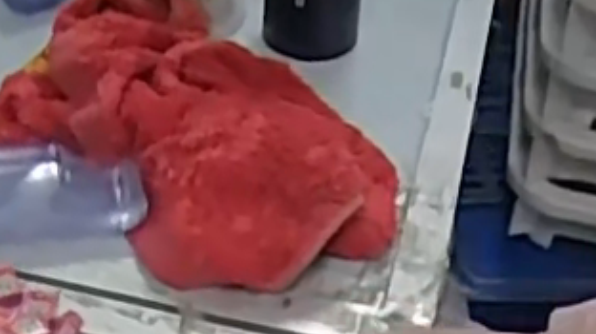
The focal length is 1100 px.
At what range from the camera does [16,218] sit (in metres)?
0.587

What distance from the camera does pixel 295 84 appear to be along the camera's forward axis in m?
0.644

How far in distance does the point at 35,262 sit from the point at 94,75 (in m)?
0.111

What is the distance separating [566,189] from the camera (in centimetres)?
88.3

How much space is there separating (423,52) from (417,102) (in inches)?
2.25

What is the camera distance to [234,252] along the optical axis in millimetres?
542

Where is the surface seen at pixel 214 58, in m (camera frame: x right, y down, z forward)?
(-0.049, -0.065, 0.656)

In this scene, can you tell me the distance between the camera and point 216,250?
54.4cm

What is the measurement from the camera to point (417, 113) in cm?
89.3

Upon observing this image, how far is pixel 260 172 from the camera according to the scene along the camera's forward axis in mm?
553

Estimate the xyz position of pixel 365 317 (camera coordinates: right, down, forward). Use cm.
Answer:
(3.2, 7.3, 54.9)

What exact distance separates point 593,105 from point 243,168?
370 millimetres

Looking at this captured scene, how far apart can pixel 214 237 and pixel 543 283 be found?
436mm

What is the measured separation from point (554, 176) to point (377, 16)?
0.191m

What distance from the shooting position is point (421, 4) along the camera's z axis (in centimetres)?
82.5

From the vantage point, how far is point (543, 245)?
0.932m

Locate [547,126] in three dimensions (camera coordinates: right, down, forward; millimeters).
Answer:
(186, -31, 855)

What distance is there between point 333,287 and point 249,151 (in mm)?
80
